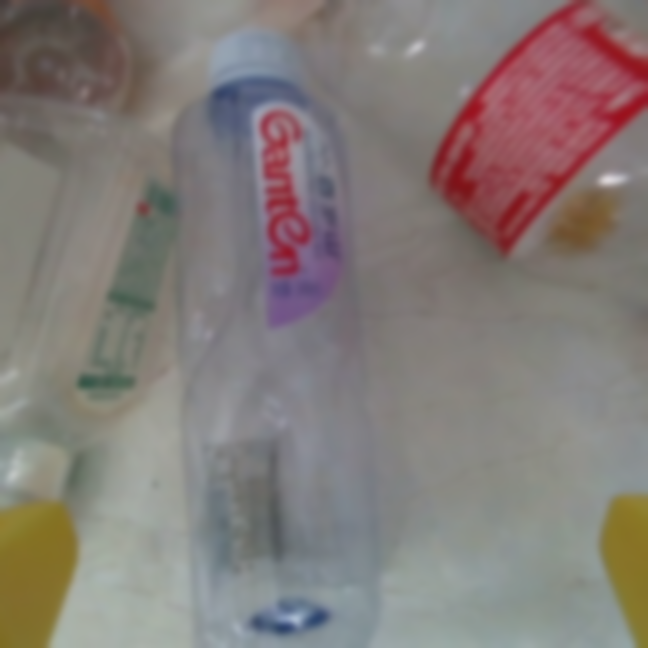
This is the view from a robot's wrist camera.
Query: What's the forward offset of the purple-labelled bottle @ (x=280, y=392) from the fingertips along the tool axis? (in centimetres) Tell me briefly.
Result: Close to 5.5 centimeters.
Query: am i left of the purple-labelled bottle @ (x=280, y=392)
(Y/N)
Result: N
